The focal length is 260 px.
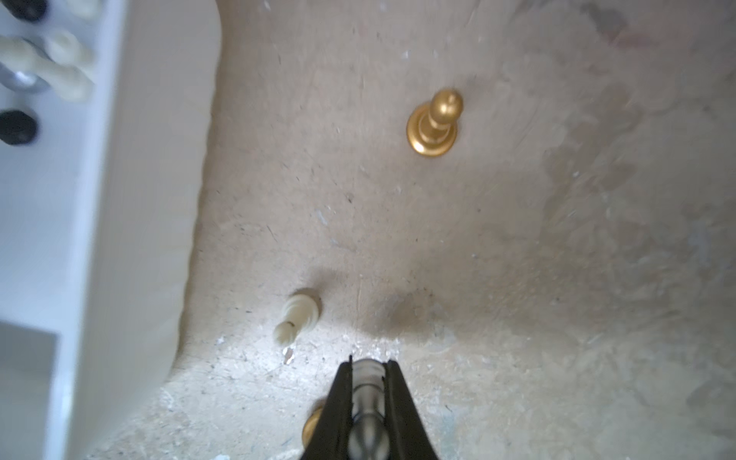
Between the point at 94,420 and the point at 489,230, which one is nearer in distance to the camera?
the point at 94,420

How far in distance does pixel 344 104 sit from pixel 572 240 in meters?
0.140

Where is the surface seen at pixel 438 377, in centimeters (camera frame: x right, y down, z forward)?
(3.9, 7.5, 14.1)

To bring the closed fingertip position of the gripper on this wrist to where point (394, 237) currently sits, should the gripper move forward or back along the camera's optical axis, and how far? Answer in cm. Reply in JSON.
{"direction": "forward", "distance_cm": 4.4}

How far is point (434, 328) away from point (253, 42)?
0.174 meters

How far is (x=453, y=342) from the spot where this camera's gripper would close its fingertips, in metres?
0.065

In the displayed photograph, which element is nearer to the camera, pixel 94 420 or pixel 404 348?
pixel 94 420

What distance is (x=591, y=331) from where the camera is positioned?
13.8 cm

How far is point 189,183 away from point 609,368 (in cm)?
23.3

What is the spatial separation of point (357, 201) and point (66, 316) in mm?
112

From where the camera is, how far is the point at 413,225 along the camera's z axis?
0.139 metres

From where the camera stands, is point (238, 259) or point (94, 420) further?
point (238, 259)

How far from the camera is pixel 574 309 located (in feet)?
0.454

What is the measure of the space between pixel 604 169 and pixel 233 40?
20.8 cm

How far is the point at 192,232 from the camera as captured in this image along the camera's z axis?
131 millimetres

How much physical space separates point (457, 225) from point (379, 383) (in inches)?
3.34

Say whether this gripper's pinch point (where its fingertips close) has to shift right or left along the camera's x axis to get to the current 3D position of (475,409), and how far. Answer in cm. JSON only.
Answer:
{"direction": "right", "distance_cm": 5.9}

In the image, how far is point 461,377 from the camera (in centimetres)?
14.1

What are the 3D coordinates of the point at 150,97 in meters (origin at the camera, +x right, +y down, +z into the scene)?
(-0.074, -0.042, 0.089)

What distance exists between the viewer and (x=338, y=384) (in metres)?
0.081

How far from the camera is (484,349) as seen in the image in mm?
140

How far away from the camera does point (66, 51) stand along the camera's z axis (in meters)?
0.100

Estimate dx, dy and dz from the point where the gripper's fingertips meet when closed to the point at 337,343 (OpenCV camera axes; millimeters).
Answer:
(-16, 8, 46)

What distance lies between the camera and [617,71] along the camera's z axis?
13.5 centimetres

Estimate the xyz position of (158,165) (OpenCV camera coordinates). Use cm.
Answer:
(-7.9, -2.2, 9.8)
